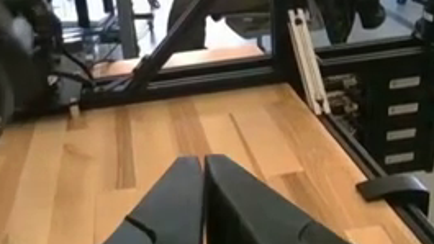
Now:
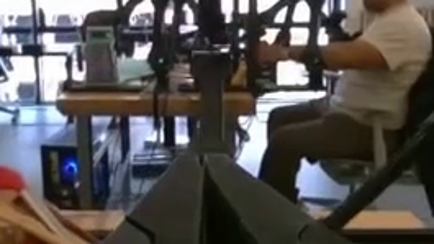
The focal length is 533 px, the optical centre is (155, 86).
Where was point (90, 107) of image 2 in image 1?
out of view
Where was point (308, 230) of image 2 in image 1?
on the gripper
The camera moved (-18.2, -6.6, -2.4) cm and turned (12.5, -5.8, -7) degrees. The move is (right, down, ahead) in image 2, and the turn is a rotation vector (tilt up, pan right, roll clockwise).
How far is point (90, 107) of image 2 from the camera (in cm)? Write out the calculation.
Match in image 1: out of view, so can't triangulate
Depth ~ 205.8 cm
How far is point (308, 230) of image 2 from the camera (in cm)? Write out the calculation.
Match in image 1: it moves with the camera, so can't triangulate
Depth ~ 7.1 cm
